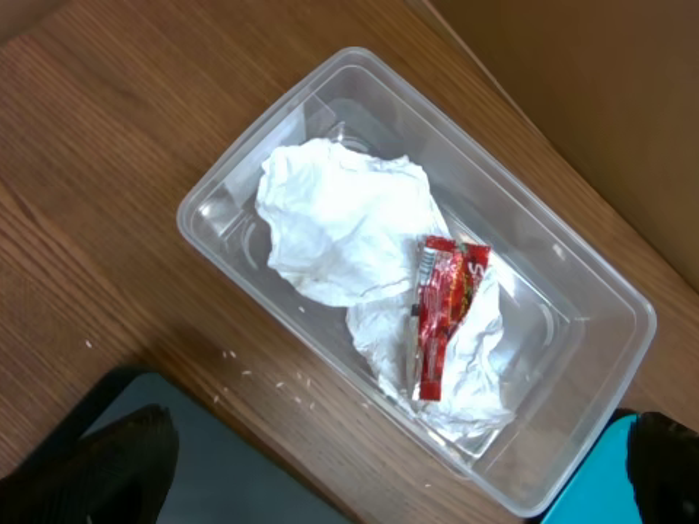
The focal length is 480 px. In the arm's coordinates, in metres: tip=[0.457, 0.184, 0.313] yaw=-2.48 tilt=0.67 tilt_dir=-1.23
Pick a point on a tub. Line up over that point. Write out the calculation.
Tub: pixel (577, 277)
Spot straight below the gripper: (309, 364)
Error right in the image ≈ 0.210 m
Error up in the image ≈ 0.075 m
Image right, in the arm's axes = (cos(yaw), sin(yaw)) = (cos(-2.48), sin(-2.48)) = (-0.789, -0.614)
Image up, in the arm's axes = (-sin(yaw), cos(yaw)) = (0.614, -0.789)
Move = error right * image right + error up * image up = 0.210 * (-0.789, -0.614) + 0.075 * (0.614, -0.789) = (-0.120, -0.188) m
Target = tip + move = (0.457, 0.184) + (-0.120, -0.188) = (0.337, -0.004) m
Length of the move = sqrt((-0.120)^2 + (-0.188)^2) = 0.223 m
Lined up before moving (within 0.02 m)? 0.223 >= 0.02, so no
